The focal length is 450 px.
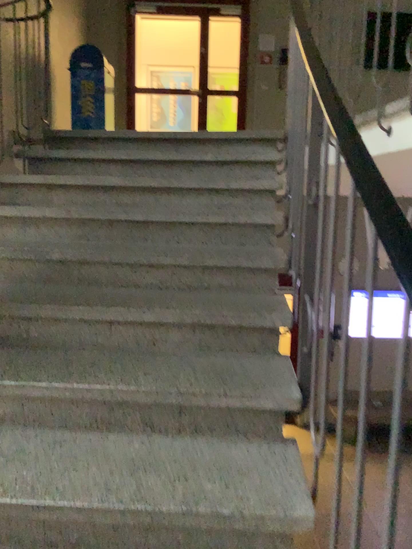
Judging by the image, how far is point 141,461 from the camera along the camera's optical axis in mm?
1242

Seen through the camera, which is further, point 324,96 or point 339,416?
point 324,96

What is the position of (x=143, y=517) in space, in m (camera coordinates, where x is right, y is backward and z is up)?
(-0.15, -1.08, -0.59)

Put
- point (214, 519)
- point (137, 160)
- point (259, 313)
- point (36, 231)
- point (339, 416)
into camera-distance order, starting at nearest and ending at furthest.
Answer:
point (339, 416), point (214, 519), point (259, 313), point (36, 231), point (137, 160)

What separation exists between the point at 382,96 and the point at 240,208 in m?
0.84

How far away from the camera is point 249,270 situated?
194 cm

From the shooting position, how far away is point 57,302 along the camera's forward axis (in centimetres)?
183

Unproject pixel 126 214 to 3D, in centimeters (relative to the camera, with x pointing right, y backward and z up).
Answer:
(-40, -232, 28)

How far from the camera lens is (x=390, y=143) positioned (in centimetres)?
207

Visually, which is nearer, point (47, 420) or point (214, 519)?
point (214, 519)

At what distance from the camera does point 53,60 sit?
3.46 m

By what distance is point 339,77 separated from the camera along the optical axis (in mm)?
2514

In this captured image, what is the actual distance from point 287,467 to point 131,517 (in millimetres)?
432

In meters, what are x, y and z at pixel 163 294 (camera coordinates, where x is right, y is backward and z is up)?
(-0.17, -1.83, -0.10)

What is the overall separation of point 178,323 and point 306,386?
0.50m

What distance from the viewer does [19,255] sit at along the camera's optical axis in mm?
2066

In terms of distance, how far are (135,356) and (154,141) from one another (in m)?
1.57

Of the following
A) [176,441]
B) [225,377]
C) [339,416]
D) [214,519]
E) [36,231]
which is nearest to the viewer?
[339,416]

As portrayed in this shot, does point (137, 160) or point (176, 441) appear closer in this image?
point (176, 441)

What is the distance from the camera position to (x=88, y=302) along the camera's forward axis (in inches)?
71.9

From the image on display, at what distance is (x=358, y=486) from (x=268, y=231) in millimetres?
1512

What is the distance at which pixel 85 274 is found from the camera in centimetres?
197

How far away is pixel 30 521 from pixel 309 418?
751 mm
